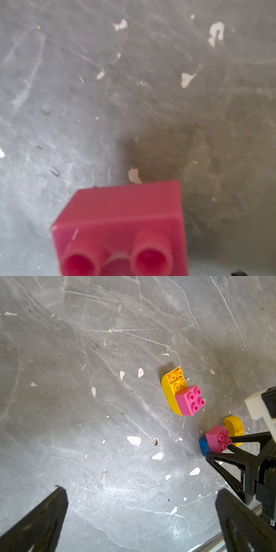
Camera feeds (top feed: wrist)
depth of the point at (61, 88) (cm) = 9.6
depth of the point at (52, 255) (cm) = 11.5
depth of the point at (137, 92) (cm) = 9.4
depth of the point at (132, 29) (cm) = 8.9
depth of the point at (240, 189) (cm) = 10.0
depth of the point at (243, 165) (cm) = 9.7
